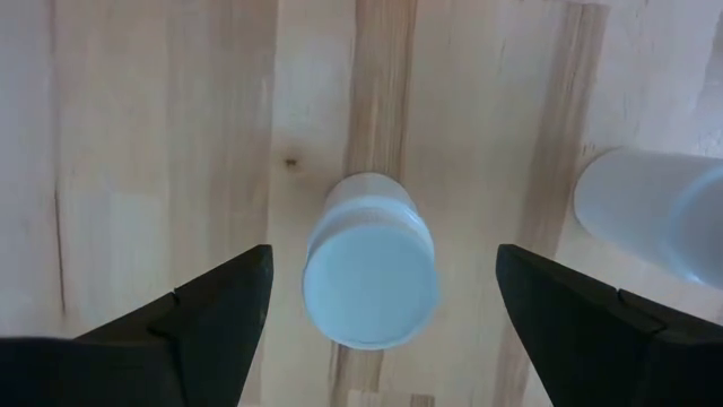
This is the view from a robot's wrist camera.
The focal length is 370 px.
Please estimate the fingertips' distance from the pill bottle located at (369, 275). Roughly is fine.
Approximately 2 centimeters

